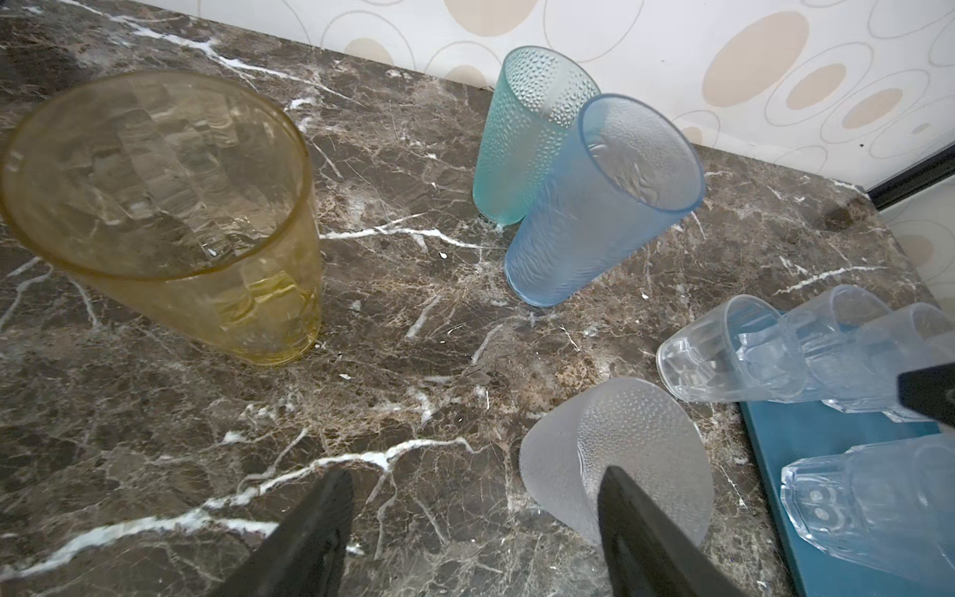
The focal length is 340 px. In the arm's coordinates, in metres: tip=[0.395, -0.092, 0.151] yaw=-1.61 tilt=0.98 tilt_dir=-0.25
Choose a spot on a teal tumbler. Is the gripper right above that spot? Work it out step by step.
Teal tumbler: at (545, 88)
Going straight down, the gripper lands at: (410, 484)
Offset right in the picture ≈ 0.074 m
Offset up in the picture ≈ 0.263 m
Picture right, in the arm's axes = (cos(yaw), sin(yaw)) = (cos(-1.61), sin(-1.61)) = (-0.039, -0.999)
Picture up, in the arm's axes = (-sin(yaw), cos(yaw)) = (0.999, -0.039)
Move = offset right × picture right + offset up × picture up = 0.074 × (-0.039, -0.999) + 0.263 × (0.999, -0.039) = (0.260, -0.084) m
Target = tip + move = (0.395, -0.092) + (0.260, -0.084) = (0.655, -0.176) m
Distance to move = √(0.260² + (-0.084)²) = 0.273 m
Lined up (within 0.02 m)? 0.273 ≥ 0.02, so no
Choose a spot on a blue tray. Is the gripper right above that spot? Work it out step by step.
Blue tray: at (804, 430)
Going straight down, the gripper lands at: (410, 484)
Offset right in the picture ≈ 0.371 m
Offset up in the picture ≈ 0.041 m
Picture right, in the arm's axes = (cos(yaw), sin(yaw)) = (cos(-1.61), sin(-1.61)) = (-0.039, -0.999)
Picture up, in the arm's axes = (-sin(yaw), cos(yaw)) = (0.999, -0.039)
Move = offset right × picture right + offset up × picture up = 0.371 × (-0.039, -0.999) + 0.041 × (0.999, -0.039) = (0.026, -0.372) m
Target = tip + move = (0.395, -0.092) + (0.026, -0.372) = (0.421, -0.464) m
Distance to move = √(0.026² + (-0.372)²) = 0.373 m
Lined up (within 0.02 m)? 0.373 ≥ 0.02, so no
